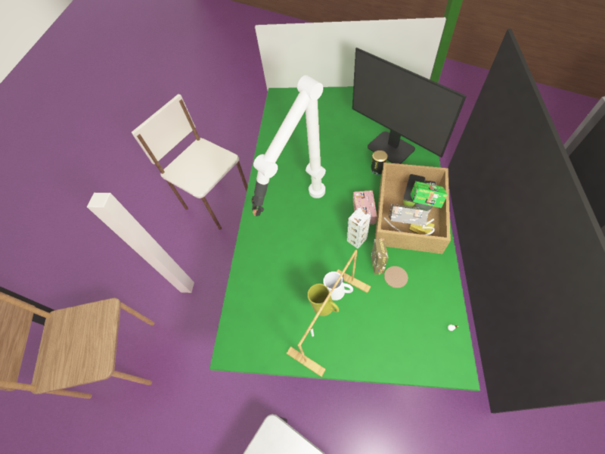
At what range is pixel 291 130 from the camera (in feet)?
4.041

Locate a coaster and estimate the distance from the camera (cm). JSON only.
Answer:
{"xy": [395, 277], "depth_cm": 144.5}

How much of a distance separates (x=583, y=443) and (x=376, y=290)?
4.930 feet

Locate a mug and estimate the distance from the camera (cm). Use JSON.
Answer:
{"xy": [331, 281], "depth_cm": 134.3}

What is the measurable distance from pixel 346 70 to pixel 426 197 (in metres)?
1.057

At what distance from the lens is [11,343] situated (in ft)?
5.329

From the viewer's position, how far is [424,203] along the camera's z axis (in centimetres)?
149.9

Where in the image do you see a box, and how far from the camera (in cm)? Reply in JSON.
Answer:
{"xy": [408, 214], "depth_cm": 143.7}

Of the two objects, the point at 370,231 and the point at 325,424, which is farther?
the point at 325,424

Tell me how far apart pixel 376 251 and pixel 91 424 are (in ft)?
6.625

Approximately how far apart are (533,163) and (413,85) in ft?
2.167

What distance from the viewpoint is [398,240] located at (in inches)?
57.59

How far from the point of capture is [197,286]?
2418 millimetres

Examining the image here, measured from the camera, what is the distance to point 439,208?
1.611m

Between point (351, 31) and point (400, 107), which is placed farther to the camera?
point (351, 31)

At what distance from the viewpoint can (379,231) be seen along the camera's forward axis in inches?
56.63

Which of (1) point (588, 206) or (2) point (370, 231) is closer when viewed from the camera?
(1) point (588, 206)

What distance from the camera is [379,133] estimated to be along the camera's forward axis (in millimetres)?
1911

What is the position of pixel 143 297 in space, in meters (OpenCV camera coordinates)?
(-1.153, 0.512, 2.406)

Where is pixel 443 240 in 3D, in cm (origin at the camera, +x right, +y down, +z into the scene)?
(59.4, 5.9, 139.8)
